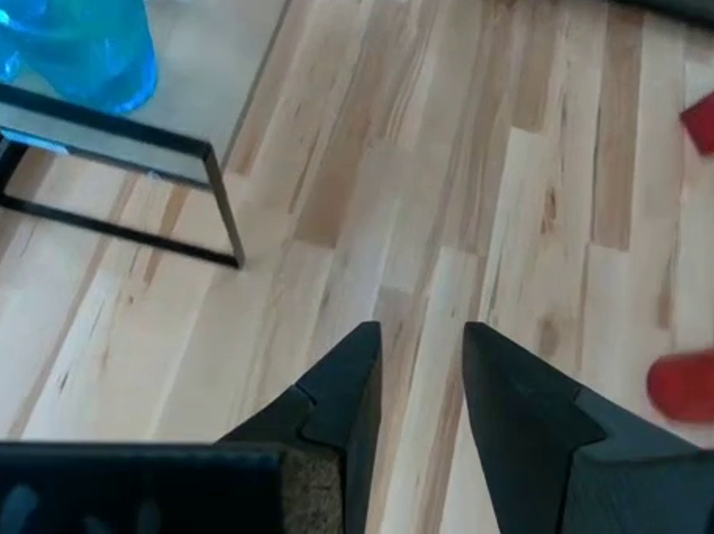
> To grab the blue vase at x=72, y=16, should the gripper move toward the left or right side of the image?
left
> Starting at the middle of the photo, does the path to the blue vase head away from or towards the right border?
away from
